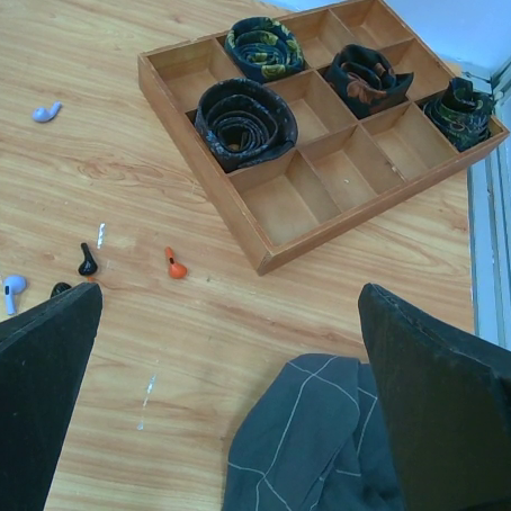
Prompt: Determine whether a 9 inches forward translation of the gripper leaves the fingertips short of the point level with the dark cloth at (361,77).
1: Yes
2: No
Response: 1

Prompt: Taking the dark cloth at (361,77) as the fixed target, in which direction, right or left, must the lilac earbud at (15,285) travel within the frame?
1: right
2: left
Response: 1

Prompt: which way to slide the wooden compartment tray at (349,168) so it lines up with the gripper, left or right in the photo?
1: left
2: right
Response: 1

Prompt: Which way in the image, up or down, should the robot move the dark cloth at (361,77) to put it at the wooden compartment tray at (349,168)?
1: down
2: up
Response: 1

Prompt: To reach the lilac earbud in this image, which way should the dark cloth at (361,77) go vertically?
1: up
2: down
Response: 2

